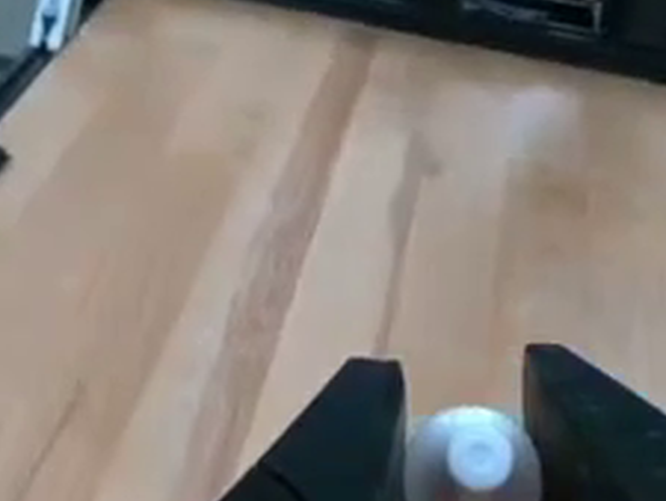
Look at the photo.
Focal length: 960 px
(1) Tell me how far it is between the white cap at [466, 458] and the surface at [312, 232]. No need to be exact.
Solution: roughly 39 centimetres
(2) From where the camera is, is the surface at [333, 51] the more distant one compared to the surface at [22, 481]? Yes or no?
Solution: yes
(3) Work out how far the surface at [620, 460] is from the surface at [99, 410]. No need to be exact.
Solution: roughly 34 centimetres
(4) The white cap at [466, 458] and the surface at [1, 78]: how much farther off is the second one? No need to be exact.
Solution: roughly 46 centimetres
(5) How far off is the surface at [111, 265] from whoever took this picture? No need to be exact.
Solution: roughly 45 centimetres
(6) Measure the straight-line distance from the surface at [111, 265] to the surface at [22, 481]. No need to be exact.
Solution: roughly 12 centimetres
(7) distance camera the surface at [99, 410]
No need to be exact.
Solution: roughly 39 centimetres
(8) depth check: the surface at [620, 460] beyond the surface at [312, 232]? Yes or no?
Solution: no
